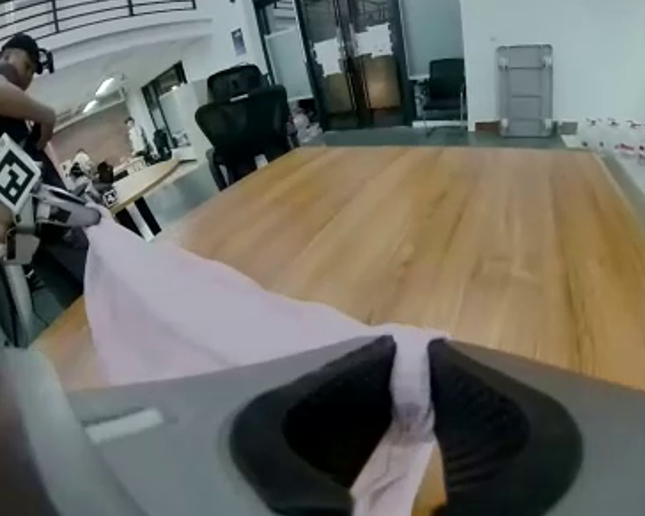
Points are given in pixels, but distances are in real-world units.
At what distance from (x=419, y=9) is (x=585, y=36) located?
85.84 inches

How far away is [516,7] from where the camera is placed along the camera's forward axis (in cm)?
157.3

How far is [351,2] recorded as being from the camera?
2.83m

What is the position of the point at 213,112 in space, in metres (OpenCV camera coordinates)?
(-0.628, -0.740, 1.346)

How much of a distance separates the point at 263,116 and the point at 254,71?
25.1 cm

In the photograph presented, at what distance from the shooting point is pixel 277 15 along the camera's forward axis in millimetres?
3625

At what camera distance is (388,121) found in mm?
3748

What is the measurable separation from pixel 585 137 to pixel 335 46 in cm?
382.3

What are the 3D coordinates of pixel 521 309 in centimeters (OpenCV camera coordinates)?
(20.6, 6.5, 23.5)

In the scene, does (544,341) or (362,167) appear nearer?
(544,341)

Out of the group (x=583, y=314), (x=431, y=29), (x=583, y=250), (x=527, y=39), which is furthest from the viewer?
(x=431, y=29)

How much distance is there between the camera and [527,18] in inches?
61.99

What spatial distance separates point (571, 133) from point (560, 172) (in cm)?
317.3

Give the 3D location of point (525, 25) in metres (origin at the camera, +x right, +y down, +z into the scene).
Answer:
(2.034, -2.532, 1.638)

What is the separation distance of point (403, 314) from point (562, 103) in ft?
11.57

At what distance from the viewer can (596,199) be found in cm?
29.5

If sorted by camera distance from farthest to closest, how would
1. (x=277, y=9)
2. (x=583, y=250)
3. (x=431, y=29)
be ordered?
(x=277, y=9)
(x=431, y=29)
(x=583, y=250)

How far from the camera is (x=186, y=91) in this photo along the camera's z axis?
4.77 m

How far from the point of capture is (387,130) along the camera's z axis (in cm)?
371.5

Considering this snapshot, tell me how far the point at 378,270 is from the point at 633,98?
3820 mm

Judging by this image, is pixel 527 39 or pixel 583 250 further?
pixel 527 39

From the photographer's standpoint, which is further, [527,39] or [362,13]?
[362,13]

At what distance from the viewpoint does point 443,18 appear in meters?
2.33
